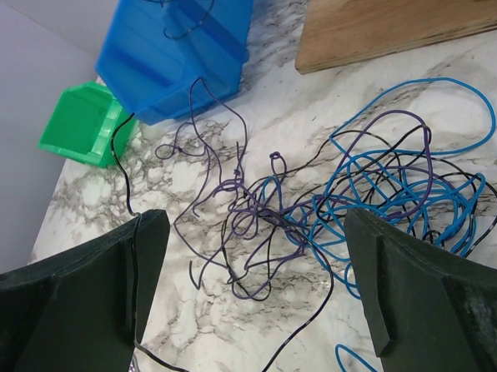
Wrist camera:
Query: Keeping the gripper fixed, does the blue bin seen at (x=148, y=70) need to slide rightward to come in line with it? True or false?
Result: true
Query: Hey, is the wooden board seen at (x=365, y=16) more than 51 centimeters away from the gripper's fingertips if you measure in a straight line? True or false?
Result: false
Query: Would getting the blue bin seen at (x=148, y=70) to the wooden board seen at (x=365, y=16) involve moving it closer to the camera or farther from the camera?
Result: closer
